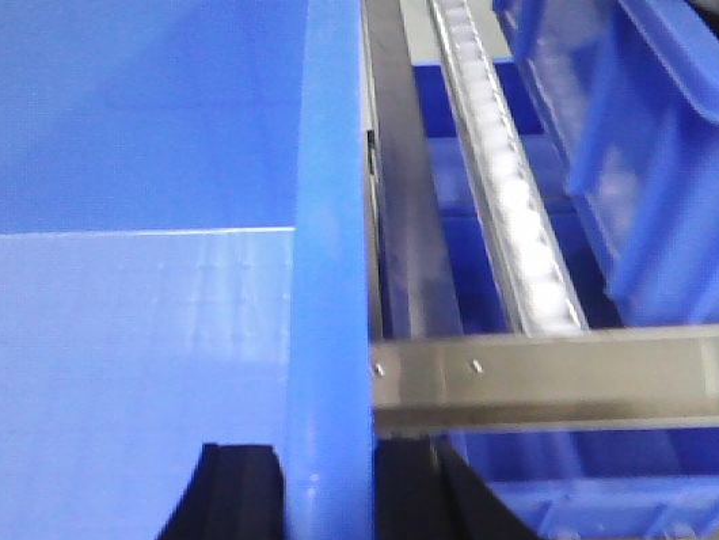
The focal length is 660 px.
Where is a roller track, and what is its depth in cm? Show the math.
Pixel: (510, 189)
Endpoints: (469, 179), (526, 158)
Size in the image = √((526 − 469)² + (179 − 158)²) = 61 px
Actual size ≈ 4.6 cm
Distance from the camera = focal length × actual size ÷ size in the image = 660 × 4.6 ÷ 61 = 49.8 cm
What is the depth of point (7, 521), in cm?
27.2
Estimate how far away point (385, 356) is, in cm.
37.2
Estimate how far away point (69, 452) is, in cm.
27.8
